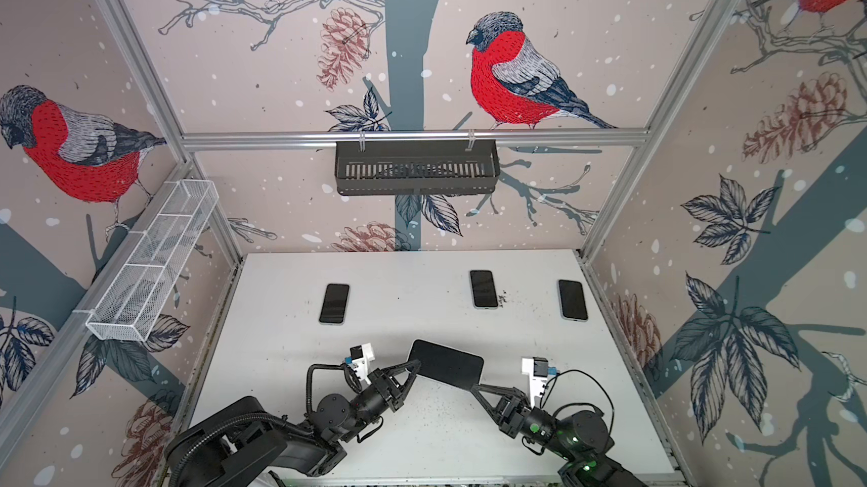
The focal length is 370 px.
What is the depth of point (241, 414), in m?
0.494
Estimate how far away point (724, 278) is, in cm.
73.5
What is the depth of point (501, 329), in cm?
107.2
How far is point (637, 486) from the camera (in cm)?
57.7
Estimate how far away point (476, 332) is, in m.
1.063
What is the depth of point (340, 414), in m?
0.620
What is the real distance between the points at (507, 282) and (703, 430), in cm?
58.1
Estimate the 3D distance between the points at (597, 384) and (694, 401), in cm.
45.0
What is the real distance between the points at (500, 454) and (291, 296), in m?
0.727
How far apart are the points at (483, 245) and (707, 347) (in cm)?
66.6
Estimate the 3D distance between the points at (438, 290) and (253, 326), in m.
0.562
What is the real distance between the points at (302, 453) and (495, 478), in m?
0.467
